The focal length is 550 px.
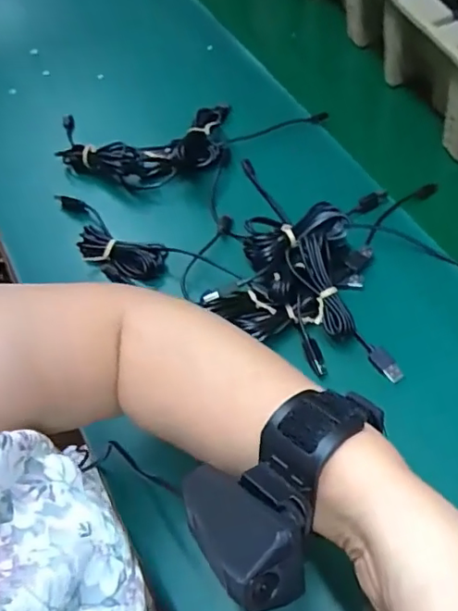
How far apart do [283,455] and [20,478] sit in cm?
11.8

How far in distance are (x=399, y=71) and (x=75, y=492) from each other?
57.1cm

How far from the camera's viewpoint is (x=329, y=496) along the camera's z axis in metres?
0.210

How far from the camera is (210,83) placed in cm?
80.1

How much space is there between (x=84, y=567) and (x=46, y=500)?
0.112ft

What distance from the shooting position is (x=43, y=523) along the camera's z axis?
0.240 metres

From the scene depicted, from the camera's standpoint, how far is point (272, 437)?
23.2 cm

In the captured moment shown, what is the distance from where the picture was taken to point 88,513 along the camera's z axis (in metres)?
0.260

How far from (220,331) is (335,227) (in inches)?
8.75

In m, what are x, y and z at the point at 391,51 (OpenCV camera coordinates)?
(0.182, -0.279, 0.605)

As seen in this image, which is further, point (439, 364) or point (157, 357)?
point (439, 364)

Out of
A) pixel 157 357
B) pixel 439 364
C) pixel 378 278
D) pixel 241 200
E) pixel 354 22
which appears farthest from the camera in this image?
pixel 354 22

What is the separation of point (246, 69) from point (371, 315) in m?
0.409

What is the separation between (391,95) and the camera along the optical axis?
66.5 centimetres

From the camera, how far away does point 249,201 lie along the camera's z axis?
58.9 cm

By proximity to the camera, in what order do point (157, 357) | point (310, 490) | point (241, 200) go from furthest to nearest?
point (241, 200) > point (157, 357) > point (310, 490)

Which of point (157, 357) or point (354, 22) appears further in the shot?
point (354, 22)

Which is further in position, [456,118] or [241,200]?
[241,200]

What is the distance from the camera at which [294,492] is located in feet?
0.724

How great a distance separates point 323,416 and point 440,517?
6.2 cm

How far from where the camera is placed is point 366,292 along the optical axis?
476 mm

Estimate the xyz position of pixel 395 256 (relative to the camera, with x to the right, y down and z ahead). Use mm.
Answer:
(153, -44, 488)

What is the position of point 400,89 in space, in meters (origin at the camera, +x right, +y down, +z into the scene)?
(0.204, -0.254, 0.644)
